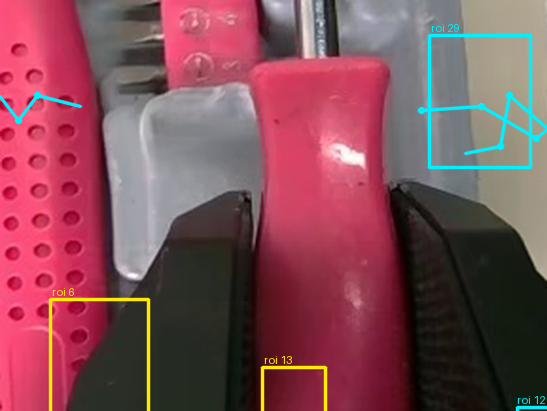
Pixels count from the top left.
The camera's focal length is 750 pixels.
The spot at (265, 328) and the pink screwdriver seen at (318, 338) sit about 0.6 cm from each other.
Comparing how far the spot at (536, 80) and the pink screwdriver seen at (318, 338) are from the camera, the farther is the spot at (536, 80).
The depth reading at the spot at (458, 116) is 12.4 cm.
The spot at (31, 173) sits 12.0 cm from the camera.
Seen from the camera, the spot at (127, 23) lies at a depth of 12.8 cm.
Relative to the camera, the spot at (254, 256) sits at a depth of 8.9 cm.
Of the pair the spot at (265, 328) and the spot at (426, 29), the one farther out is the spot at (426, 29).
